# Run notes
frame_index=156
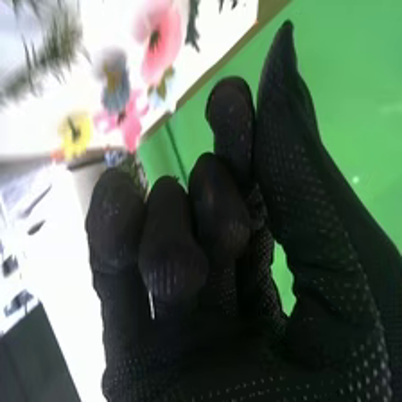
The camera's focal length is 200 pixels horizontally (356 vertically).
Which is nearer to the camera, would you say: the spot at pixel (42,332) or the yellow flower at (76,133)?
The yellow flower at (76,133) is nearer the lens.
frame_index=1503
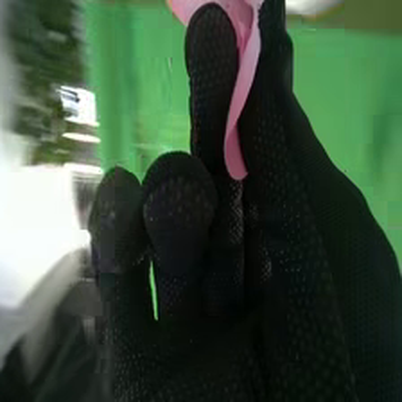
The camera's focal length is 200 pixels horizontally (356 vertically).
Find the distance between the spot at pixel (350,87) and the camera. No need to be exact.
Maybe 100 cm.
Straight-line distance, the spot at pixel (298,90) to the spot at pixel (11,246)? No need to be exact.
It's about 314 cm.
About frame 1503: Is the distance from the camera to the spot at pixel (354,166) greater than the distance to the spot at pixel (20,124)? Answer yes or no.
no
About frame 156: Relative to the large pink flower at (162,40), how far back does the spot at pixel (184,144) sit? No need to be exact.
114 cm, approximately.
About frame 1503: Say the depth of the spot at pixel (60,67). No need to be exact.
Approximately 229 cm.
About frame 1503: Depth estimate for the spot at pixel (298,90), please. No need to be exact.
I'd estimate 102 cm.
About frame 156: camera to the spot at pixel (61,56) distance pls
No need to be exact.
Looks like 15 cm.
